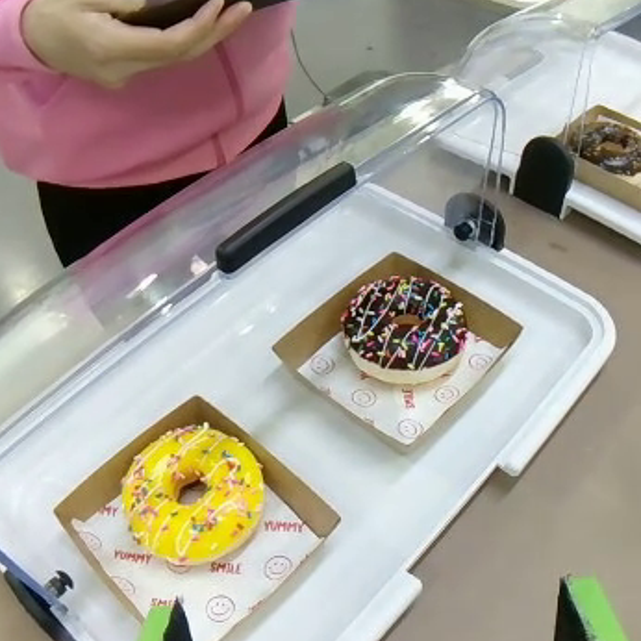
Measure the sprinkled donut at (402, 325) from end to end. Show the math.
Real size ≈ 9.0 cm
Edges: (343, 330), (465, 330)
Apparent size = 465 - 343 = 122 px
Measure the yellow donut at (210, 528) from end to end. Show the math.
Real size ≈ 9.3 cm
Edges: (129, 527), (257, 463)
Apparent size = sqrt((257 - 129)^2 + (527 - 463)^2) = 143 px
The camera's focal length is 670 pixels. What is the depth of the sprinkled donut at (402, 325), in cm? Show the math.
Distance from the camera = focal length * real size / apparent size = 670 * 9.0 / 122 = 49.4 cm
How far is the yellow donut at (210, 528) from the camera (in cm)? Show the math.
Distance from the camera = focal length * real size / apparent size = 670 * 9.3 / 143 = 43.6 cm
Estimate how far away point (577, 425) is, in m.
0.486
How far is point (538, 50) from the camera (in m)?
0.521
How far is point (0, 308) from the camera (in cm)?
180.7
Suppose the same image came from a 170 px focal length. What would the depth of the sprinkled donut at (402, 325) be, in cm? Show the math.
Distance from the camera = focal length * real size / apparent size = 170 * 9.0 / 122 = 12.5 cm
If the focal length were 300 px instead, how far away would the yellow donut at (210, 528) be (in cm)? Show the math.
Distance from the camera = focal length * real size / apparent size = 300 * 9.3 / 143 = 19.5 cm
